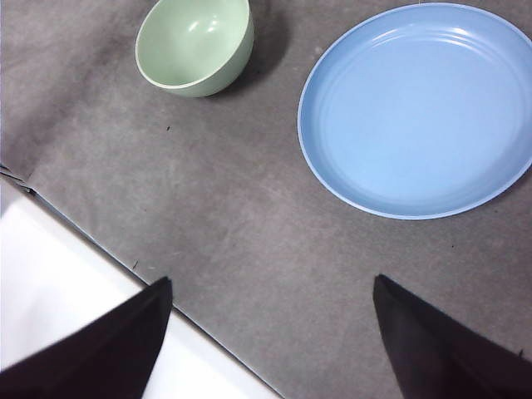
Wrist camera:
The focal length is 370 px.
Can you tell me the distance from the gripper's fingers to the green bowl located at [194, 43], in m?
0.406
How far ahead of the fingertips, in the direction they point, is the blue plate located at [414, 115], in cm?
23.9
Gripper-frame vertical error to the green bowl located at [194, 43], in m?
up 0.082
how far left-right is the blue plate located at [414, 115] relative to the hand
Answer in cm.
right 12.7
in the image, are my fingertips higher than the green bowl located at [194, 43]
no
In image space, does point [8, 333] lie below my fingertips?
yes
